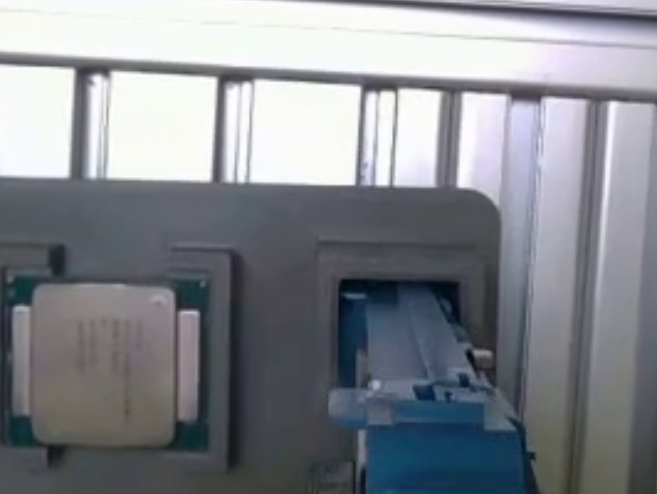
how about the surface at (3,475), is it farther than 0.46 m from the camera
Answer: No
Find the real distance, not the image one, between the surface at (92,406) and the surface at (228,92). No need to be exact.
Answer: 0.09 m
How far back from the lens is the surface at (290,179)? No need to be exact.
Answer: 0.27 m
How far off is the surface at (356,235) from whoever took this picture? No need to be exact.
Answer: 0.26 m
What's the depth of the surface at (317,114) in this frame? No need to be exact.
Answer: 0.26 m
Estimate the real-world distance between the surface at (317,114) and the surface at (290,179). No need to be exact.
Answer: 0.02 m
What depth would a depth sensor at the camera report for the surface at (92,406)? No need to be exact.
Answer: 0.25 m
